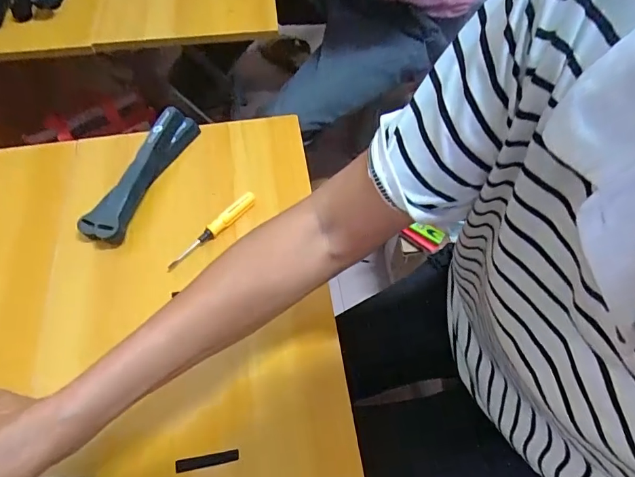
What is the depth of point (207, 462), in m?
0.369
